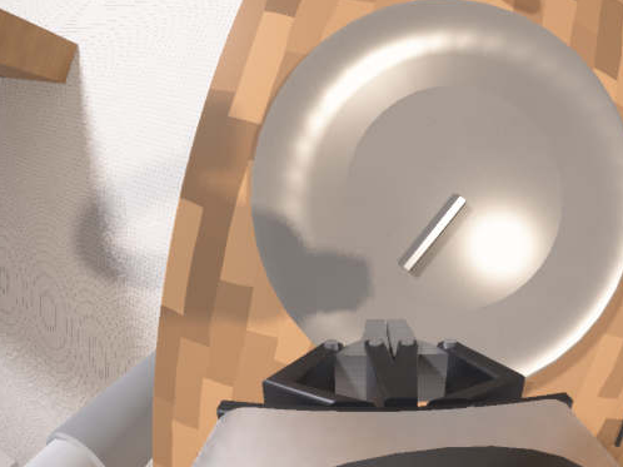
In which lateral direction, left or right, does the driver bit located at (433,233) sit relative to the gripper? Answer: Right
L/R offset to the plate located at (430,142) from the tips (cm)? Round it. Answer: 3cm right
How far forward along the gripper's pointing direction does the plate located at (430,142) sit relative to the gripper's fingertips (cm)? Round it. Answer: Approximately 7cm
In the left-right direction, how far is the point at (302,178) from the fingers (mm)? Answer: 43mm left
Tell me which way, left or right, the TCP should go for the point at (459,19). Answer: Right
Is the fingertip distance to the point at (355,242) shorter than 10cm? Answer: Yes
